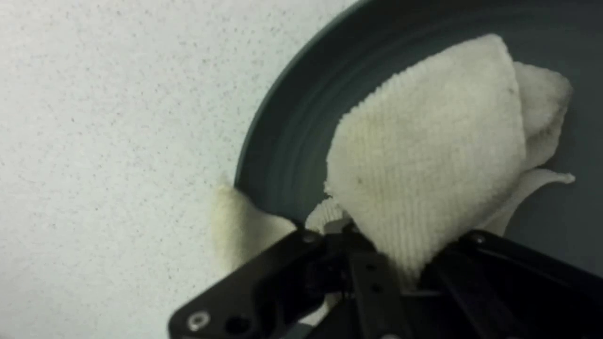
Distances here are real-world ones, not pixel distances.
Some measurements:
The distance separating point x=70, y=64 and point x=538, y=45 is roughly ten inches.
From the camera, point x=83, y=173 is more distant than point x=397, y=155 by five inches.
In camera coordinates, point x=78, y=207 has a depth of eleven inches.
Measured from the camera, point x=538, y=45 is six inches away.
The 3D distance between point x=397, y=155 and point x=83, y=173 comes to nine inches.
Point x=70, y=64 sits nine inches from the camera.
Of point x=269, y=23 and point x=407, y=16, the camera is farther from point x=269, y=23.
